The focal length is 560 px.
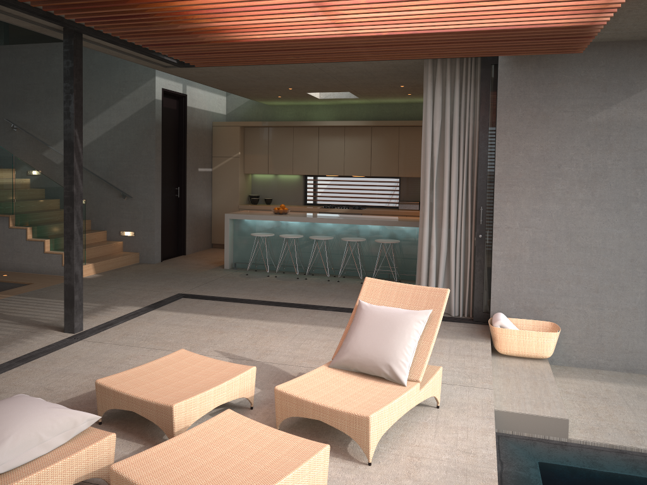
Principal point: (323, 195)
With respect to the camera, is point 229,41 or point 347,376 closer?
point 347,376

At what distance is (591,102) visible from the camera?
18.2ft

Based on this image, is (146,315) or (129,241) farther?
(129,241)

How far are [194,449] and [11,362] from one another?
8.85 feet

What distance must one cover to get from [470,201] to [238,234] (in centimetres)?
427

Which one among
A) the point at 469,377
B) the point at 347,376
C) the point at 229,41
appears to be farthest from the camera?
the point at 229,41

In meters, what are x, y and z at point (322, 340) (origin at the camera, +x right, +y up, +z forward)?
(-0.01, -1.41, 5.42)

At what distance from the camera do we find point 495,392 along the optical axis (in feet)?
15.2

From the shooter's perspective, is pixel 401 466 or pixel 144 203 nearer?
pixel 401 466

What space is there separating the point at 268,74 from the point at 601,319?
16.7 feet

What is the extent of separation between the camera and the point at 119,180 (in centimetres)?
956

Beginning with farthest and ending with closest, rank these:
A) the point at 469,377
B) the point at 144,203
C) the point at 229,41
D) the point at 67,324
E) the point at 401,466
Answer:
the point at 144,203
the point at 67,324
the point at 229,41
the point at 469,377
the point at 401,466

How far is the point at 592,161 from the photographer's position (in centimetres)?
556

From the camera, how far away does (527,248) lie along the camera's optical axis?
18.9 ft

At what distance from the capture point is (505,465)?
148 inches

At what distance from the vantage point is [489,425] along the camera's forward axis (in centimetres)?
367

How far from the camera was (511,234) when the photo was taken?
5796 mm

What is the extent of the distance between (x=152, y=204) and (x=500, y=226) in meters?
5.93

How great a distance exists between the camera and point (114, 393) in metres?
3.46

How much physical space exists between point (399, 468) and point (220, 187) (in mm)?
8711

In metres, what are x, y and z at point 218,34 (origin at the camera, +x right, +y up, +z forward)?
(-0.90, 1.37, 4.76)

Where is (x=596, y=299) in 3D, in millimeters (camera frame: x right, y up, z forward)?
(2735, -1044, 5601)

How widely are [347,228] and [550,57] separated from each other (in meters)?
4.07
